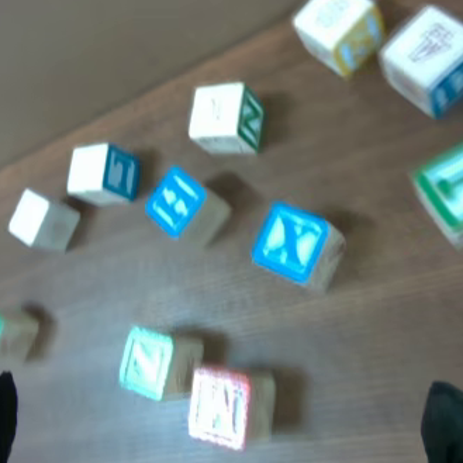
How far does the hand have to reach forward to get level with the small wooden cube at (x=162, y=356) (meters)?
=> 0.111 m
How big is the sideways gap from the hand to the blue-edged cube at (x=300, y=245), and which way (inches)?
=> right: 1.4 in
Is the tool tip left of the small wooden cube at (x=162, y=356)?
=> no
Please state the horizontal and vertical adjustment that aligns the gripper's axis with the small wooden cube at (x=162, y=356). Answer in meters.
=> left: 0.029 m / down: 0.079 m
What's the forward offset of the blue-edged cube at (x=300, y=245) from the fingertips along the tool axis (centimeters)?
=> 11.4 cm
